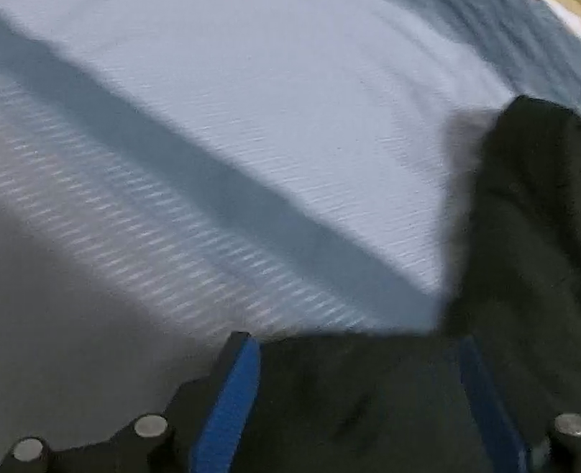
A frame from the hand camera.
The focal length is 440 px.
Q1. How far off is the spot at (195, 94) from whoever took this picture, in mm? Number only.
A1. 291

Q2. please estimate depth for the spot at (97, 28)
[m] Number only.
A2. 0.283

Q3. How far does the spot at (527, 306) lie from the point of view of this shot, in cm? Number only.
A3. 24.7

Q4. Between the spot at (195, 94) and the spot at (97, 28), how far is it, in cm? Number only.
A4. 9.9

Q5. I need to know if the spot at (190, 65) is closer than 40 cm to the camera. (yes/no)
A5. Yes

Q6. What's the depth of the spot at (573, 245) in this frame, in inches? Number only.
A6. 9.8

